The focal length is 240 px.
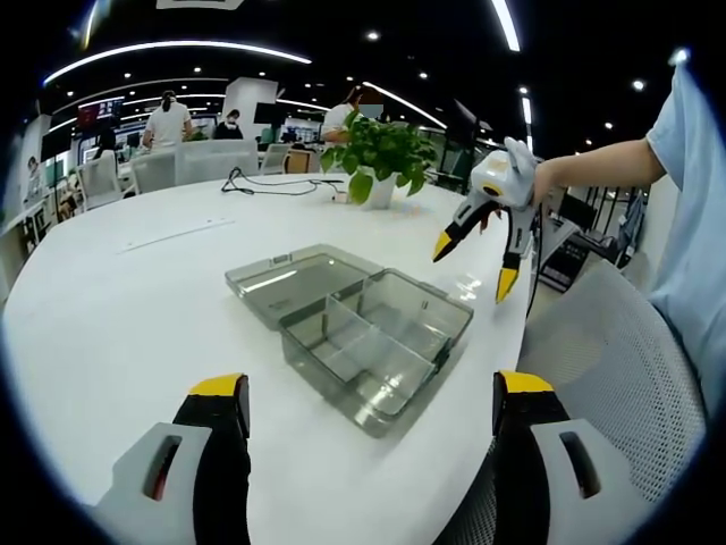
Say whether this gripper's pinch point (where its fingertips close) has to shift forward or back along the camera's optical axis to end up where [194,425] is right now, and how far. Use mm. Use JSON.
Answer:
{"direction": "back", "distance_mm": 62}

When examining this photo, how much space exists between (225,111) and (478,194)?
231.76 inches

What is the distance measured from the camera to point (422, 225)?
66.8cm

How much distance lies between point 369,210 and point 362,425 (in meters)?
0.630

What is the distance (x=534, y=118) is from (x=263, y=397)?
18.516ft

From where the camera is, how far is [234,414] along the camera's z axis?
6.7cm

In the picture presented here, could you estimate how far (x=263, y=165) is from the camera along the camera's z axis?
2465mm

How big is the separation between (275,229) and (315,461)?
42.5 centimetres

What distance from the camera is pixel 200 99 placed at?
3.479m

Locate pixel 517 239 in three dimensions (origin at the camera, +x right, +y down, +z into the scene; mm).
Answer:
(192, -42, 265)

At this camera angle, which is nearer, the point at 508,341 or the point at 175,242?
the point at 508,341

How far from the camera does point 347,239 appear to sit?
47.6cm

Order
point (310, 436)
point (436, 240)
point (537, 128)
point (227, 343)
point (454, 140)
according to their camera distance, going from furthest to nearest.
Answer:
point (537, 128)
point (454, 140)
point (436, 240)
point (227, 343)
point (310, 436)

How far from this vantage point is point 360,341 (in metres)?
0.235

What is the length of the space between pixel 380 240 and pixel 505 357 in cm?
34.2

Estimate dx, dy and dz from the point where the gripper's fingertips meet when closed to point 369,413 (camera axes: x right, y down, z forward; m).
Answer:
(-0.003, 0.054, 0.050)

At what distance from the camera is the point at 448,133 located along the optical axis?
1.824 meters

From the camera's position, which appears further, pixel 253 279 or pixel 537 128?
pixel 537 128

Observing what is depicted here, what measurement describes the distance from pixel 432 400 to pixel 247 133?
18.497 feet

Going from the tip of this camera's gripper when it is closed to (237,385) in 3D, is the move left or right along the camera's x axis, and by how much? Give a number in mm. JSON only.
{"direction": "left", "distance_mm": 63}

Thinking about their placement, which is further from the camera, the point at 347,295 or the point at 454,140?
the point at 454,140

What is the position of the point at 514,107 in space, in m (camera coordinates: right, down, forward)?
(2.922, -3.302, 3.301)

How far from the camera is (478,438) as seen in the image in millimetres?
150

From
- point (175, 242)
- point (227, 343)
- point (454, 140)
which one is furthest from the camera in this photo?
point (454, 140)

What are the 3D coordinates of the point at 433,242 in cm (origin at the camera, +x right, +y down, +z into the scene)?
(15.5, -7.0, 55.6)

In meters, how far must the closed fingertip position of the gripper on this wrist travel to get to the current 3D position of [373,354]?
0.110

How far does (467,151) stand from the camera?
72.15 inches
